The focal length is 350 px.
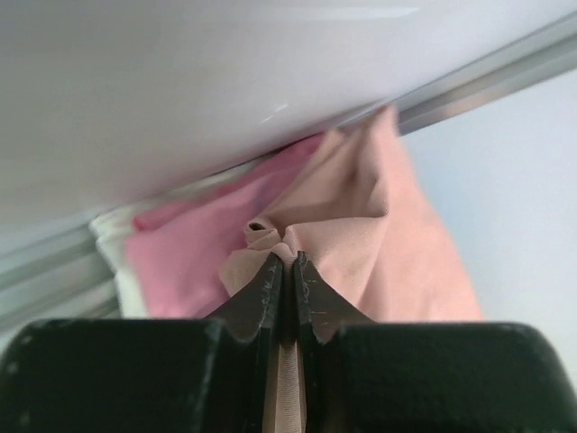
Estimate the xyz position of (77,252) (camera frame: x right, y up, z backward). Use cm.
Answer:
(-14.1, -2.2, -23.1)

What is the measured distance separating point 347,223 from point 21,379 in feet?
0.507

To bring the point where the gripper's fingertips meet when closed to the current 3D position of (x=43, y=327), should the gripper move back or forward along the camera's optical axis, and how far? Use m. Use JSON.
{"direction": "back", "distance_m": 0.114}

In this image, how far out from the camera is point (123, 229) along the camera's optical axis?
8.63 inches

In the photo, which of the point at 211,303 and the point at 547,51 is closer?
the point at 211,303

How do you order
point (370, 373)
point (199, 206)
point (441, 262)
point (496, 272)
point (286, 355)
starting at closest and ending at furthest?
1. point (370, 373)
2. point (286, 355)
3. point (199, 206)
4. point (441, 262)
5. point (496, 272)

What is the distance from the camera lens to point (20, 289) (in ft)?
0.672

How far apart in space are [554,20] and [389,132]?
0.370 feet

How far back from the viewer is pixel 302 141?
0.275m

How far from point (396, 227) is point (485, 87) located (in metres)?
0.130

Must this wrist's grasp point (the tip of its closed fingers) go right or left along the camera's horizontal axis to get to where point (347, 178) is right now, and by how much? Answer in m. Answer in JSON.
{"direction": "right", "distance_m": 0.034}

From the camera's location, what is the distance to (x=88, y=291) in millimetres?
214

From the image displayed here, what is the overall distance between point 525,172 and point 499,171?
0.059 ft

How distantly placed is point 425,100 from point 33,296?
300 mm

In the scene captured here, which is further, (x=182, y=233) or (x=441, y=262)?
(x=441, y=262)

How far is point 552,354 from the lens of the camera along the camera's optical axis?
0.107 feet

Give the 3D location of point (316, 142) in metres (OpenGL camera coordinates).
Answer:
(0.019, 0.059, -0.271)

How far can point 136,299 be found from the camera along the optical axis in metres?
0.197

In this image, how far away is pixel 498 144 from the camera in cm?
27.4

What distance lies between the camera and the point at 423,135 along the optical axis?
12.20 inches

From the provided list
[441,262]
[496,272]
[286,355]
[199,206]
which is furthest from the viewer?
[496,272]

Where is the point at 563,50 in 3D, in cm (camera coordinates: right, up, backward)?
(16.5, 10.3, -21.3)

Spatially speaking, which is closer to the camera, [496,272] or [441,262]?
[441,262]

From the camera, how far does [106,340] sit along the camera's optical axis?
0.033 metres

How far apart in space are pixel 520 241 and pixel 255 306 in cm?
28.2

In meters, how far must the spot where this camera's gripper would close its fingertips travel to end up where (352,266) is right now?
0.040

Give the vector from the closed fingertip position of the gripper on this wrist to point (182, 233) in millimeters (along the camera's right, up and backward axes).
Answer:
(-55, 11, -33)
